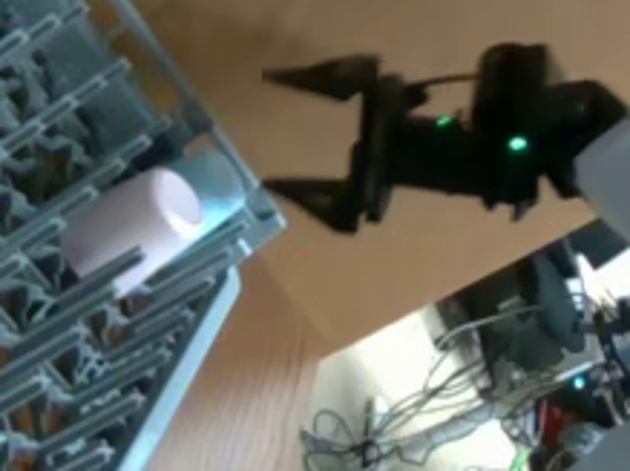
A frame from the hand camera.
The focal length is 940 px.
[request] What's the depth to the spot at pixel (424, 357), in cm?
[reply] 342.3 cm
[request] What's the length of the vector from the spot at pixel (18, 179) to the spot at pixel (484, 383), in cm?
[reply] 266.3 cm
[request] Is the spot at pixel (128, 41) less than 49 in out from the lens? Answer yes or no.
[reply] yes
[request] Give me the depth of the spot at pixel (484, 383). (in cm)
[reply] 319.5 cm
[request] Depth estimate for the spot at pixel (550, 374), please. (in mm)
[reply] 2898 mm
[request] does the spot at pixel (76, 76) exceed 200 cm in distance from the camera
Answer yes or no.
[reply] no
